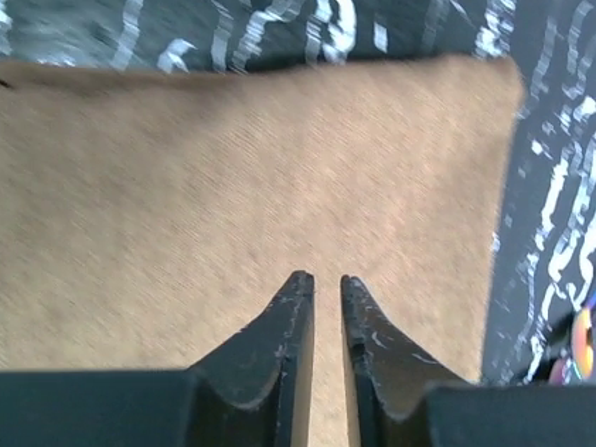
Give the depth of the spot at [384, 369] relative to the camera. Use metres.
0.083
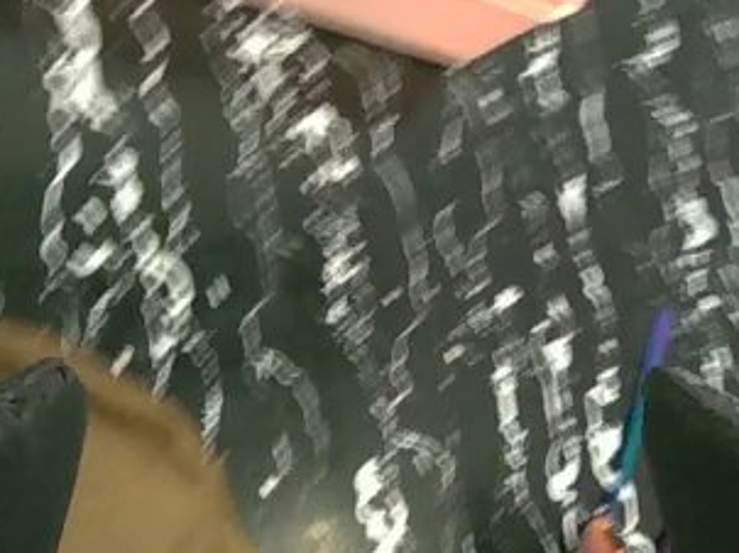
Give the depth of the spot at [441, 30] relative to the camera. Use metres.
0.548
